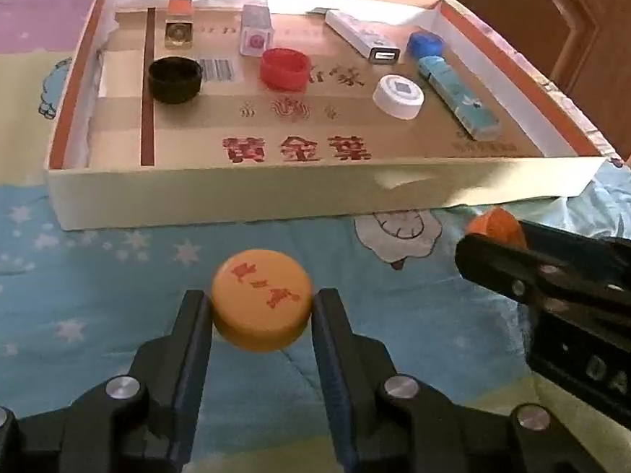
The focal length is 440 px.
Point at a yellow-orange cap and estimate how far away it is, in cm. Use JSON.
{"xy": [261, 299], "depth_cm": 11.9}
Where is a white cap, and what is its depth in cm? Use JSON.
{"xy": [399, 95], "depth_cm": 24.8}
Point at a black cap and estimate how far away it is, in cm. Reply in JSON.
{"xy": [175, 79], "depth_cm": 23.5}
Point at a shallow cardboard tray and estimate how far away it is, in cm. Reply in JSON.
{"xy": [312, 189], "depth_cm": 17.8}
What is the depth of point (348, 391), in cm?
7.9
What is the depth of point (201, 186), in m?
0.16
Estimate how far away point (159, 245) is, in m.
0.17
